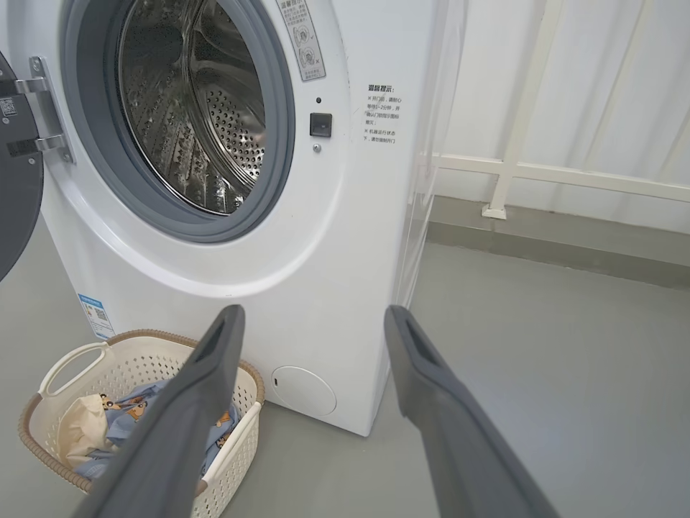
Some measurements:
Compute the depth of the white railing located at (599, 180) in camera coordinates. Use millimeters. 1025
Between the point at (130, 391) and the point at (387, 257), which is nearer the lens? point at (387, 257)
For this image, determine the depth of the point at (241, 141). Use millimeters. 721
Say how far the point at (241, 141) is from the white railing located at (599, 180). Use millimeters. 945
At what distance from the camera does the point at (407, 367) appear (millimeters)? 87
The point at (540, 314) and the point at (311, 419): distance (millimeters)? 602
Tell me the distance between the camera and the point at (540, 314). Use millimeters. 880
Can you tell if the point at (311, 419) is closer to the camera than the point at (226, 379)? No
